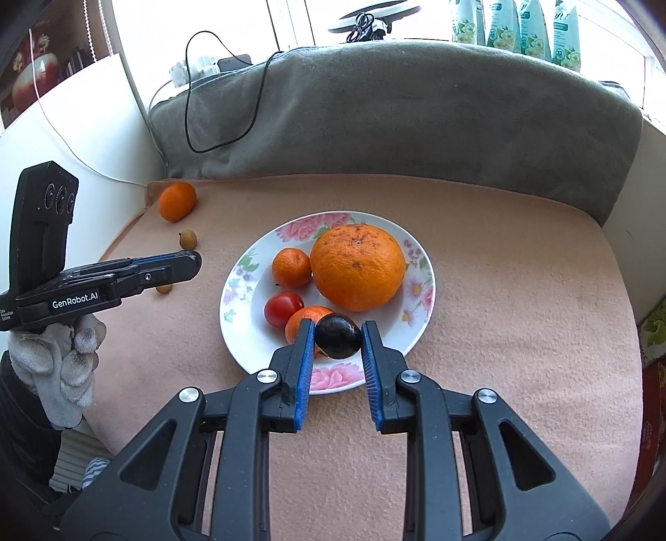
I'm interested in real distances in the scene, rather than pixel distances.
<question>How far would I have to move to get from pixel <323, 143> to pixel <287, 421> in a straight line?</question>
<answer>11.9 in.</answer>
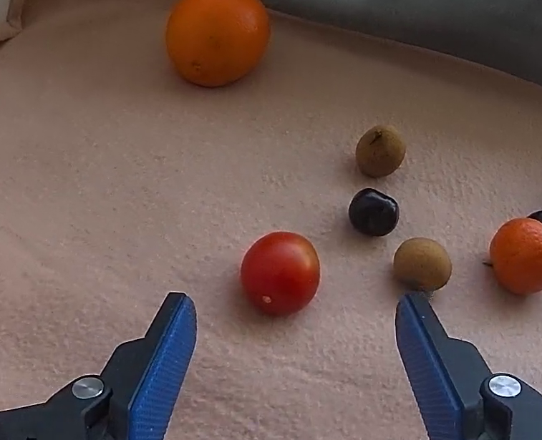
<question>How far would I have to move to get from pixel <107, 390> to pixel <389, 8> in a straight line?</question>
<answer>12.8 in.</answer>
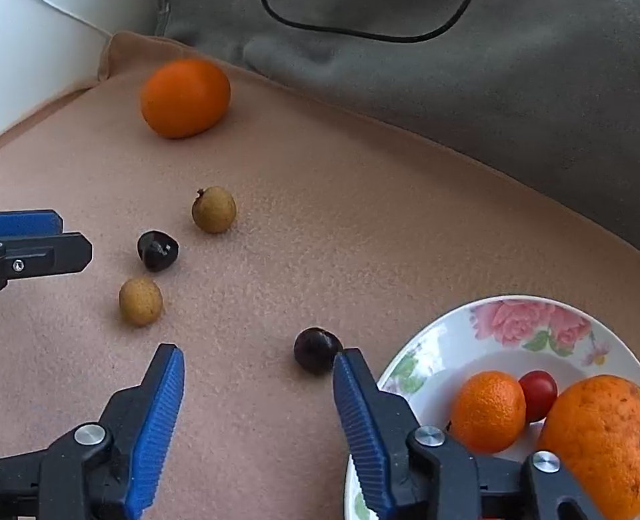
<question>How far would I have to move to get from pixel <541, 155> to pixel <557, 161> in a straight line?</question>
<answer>0.5 in.</answer>
